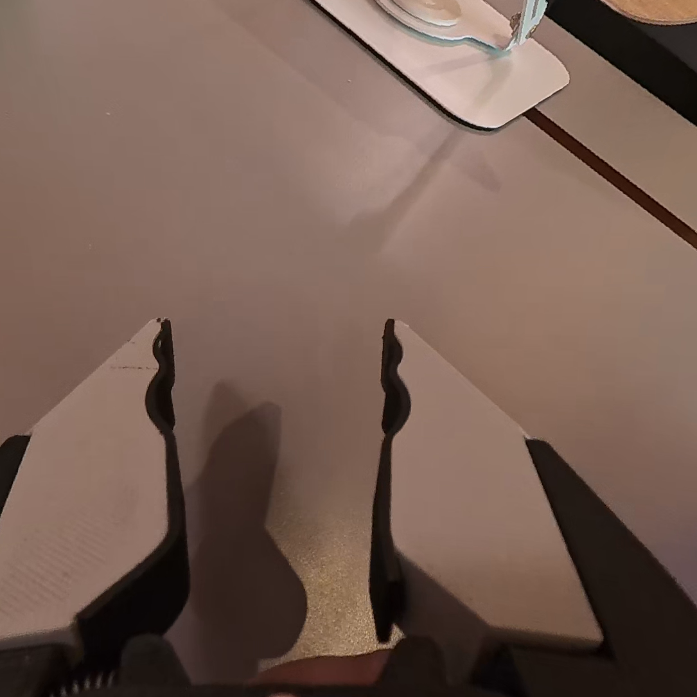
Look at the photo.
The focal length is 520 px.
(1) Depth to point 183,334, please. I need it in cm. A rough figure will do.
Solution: 19
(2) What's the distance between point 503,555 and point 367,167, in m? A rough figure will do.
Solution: 0.25
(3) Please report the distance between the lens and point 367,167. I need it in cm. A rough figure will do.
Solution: 28
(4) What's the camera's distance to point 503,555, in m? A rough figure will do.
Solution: 0.07
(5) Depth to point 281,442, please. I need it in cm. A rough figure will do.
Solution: 18
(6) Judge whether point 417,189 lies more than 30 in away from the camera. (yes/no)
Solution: no
